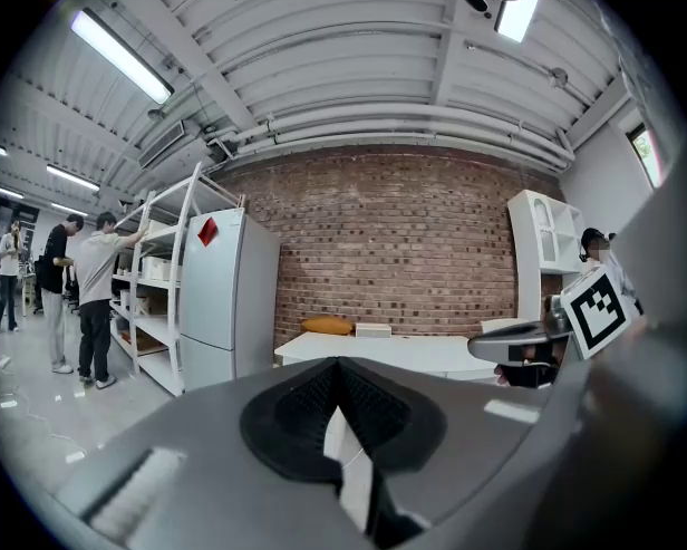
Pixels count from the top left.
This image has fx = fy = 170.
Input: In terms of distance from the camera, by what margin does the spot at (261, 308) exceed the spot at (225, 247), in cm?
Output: 29 cm
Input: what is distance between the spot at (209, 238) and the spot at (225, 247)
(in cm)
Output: 16 cm
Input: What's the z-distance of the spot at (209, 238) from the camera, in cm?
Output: 87 cm
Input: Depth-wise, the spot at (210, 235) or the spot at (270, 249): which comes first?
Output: The spot at (210, 235)
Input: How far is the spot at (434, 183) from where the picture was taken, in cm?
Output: 137 cm
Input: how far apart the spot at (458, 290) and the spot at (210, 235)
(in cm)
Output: 187 cm
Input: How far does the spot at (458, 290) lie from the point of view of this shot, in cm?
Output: 125 cm
